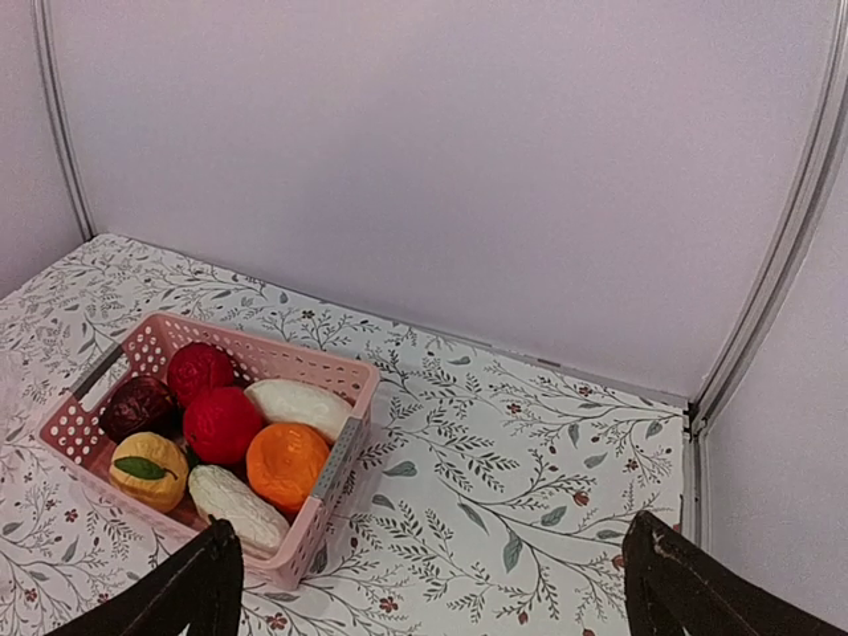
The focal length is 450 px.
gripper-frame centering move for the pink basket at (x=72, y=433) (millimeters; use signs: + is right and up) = -355, -167
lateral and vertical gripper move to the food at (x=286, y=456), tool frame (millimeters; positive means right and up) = -117, -170
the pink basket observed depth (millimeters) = 344
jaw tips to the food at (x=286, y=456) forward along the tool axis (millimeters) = 208
